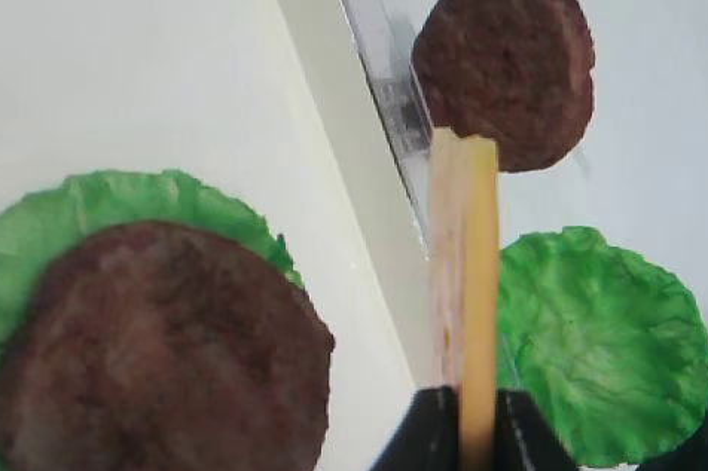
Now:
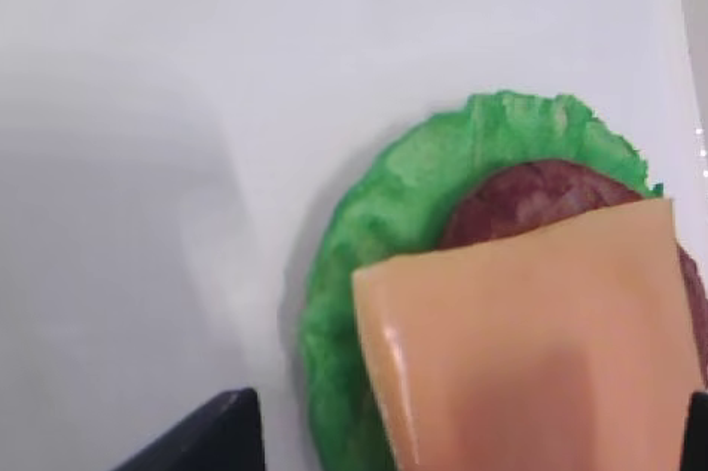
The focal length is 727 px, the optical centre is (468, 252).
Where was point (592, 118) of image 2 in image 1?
[202, 186]
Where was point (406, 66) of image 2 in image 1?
[27, 157]
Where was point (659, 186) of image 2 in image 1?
[281, 236]
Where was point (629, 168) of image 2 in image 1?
[249, 224]
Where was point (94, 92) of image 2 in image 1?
out of view
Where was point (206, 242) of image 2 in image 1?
out of view
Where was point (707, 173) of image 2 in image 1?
[358, 225]
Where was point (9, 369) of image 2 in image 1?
out of view
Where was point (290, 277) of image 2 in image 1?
out of view
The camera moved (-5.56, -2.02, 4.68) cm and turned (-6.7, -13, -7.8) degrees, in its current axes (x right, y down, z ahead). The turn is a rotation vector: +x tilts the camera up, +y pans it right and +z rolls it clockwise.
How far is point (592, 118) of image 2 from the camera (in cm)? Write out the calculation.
Same point in image 1: (202, 186)
Lens distortion: small
With the camera's turn undone = (202, 186) rotated by (6.7, 13, 7.8) degrees = (390, 81)
Shift in x = 390 - 592 = -202 px
Pixels from centre = 390 - 468 = -78 px
Depth = (focal length * move right - pixels from centre * move ahead) / shift = (727 * (-5.56) - (-78) * 4.68) / (-202) = (-4042.12 - (-365.04)) / (-202) = -3677.08 / (-202) = 18.2 cm
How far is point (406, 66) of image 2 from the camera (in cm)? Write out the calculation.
Same point in image 1: (27, 157)
Lens distortion: small
With the camera's turn undone = (27, 157) rotated by (6.7, 13, 7.8) degrees = (241, 38)
Shift in x = 241 - 406 = -165 px
Pixels from centre = 241 - 468 = -227 px
Depth = (focal length * move right - pixels from centre * move ahead) / shift = (727 * (-5.56) - (-227) * 4.68) / (-165) = (-4042.12 - (-1062.36)) / (-165) = -2979.76 / (-165) = 18.1 cm
